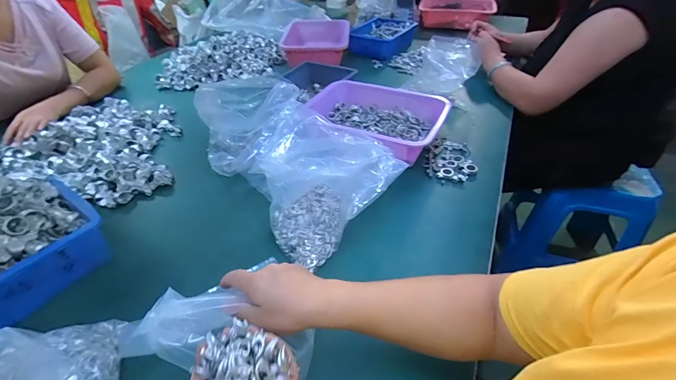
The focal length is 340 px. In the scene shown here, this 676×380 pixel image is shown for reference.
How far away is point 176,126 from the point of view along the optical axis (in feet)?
2.78

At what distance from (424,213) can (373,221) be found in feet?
0.32

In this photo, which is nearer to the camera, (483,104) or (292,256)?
(292,256)

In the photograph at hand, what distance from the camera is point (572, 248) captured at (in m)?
1.33

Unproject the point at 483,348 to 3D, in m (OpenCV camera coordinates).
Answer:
(0.145, 0.158, 0.334)

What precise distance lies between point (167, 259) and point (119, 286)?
0.07 meters

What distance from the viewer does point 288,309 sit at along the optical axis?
34.0 centimetres

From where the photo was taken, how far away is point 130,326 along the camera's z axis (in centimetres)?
45.0

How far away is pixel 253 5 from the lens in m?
1.35

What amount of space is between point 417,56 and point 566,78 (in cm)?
44.2

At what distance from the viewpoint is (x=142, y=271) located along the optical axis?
527 millimetres

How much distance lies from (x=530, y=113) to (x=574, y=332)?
72.3cm

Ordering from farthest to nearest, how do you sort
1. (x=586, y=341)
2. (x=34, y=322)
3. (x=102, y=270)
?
(x=102, y=270) > (x=34, y=322) > (x=586, y=341)

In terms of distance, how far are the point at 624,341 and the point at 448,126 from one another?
678 millimetres

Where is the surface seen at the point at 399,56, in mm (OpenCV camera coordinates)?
(206, -443, 1114)

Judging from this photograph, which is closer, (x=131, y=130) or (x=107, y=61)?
(x=131, y=130)

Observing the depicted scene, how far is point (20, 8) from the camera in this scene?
84.6cm

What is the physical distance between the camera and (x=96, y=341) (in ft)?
1.29

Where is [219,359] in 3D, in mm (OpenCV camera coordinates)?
(-102, 147, 291)

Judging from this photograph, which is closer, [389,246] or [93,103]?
[389,246]

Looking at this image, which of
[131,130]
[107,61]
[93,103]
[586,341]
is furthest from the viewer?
[107,61]

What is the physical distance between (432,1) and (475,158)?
82.9cm

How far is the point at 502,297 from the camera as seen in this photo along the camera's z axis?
0.31 meters
